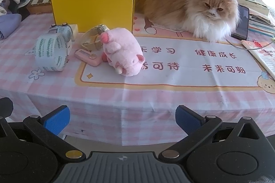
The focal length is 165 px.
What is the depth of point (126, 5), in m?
0.411
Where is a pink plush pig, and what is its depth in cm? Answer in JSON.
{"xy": [122, 52], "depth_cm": 30.9}
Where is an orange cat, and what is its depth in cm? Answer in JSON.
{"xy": [189, 7], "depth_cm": 45.6}
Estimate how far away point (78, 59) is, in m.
0.382
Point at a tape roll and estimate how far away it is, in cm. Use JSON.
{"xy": [51, 55], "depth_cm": 29.7}
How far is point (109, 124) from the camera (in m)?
0.321
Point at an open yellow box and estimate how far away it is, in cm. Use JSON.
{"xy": [93, 11], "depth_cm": 43.2}
